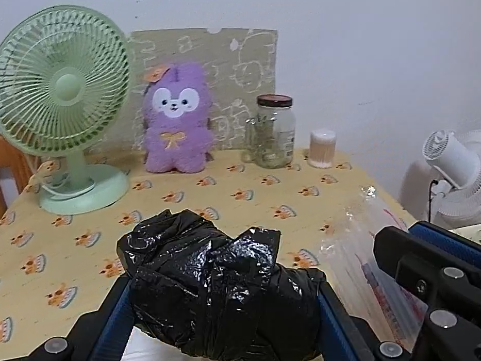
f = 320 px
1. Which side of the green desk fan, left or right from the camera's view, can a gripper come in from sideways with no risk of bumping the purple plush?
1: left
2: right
1
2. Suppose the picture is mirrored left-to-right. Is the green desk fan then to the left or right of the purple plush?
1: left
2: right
2
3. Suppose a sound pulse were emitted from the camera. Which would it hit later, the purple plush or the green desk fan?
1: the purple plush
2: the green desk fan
1
